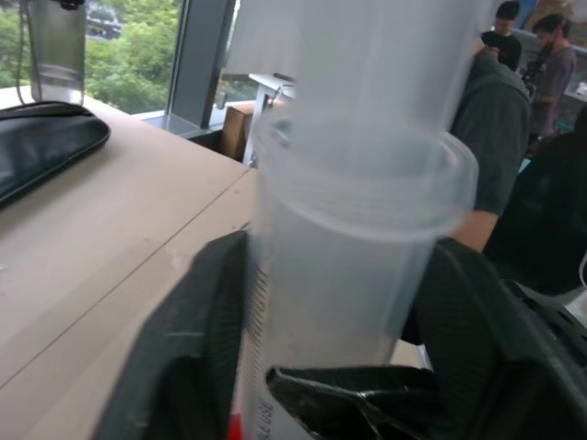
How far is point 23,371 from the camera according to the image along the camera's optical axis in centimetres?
22.3

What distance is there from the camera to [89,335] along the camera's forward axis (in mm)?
259

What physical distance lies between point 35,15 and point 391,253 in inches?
23.60

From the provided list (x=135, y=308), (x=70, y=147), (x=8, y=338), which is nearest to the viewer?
(x=8, y=338)

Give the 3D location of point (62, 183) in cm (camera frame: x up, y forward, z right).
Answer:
(3.9, 38.2, -24.5)

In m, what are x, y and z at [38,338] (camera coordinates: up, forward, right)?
(-0.081, 0.243, -0.173)

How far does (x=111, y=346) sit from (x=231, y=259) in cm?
22.6

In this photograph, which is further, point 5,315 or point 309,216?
point 5,315

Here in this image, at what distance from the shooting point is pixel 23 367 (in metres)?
0.225

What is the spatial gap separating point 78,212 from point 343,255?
363 millimetres

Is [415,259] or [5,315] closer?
[415,259]

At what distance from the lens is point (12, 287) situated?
0.267 metres

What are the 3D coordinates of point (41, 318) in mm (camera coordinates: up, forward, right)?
(-70, 256, -180)

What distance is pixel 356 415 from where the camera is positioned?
0.074m

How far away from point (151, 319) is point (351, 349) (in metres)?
0.046

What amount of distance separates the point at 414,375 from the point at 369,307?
18 mm

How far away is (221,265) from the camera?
0.078 meters

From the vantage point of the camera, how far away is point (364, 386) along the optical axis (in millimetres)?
76

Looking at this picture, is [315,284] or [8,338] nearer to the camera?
[315,284]

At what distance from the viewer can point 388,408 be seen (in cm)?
7.2

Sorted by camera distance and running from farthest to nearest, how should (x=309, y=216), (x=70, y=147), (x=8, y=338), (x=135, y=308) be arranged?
1. (x=70, y=147)
2. (x=135, y=308)
3. (x=8, y=338)
4. (x=309, y=216)

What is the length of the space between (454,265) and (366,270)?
0.019 meters

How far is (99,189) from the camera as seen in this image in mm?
401
